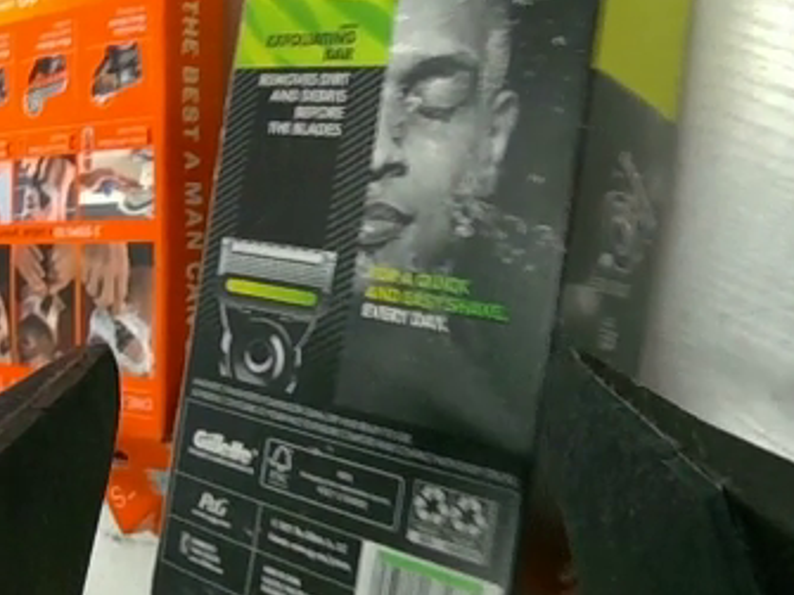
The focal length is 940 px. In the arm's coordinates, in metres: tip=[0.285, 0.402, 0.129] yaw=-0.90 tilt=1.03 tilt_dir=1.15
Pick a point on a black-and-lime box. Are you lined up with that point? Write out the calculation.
Black-and-lime box: at (439, 209)
Going straight down, the gripper lands at: (469, 329)
Error right in the image ≈ -0.009 m
Error up in the image ≈ 0.025 m
Image right, in the arm's axes = (cos(yaw), sin(yaw)) = (cos(-0.90), sin(-0.90)) = (0.622, -0.783)
Image up, in the arm's axes = (-sin(yaw), cos(yaw)) = (0.783, 0.622)
Move = error right * image right + error up * image up = -0.009 * (0.622, -0.783) + 0.025 * (0.783, 0.622) = (0.014, 0.023) m
Target = tip + move = (0.285, 0.402) + (0.014, 0.023) = (0.299, 0.425) m
Length of the move = sqrt(0.014^2 + 0.023^2) = 0.027 m
Lined up (within 0.02 m)? 0.027 >= 0.02, so no
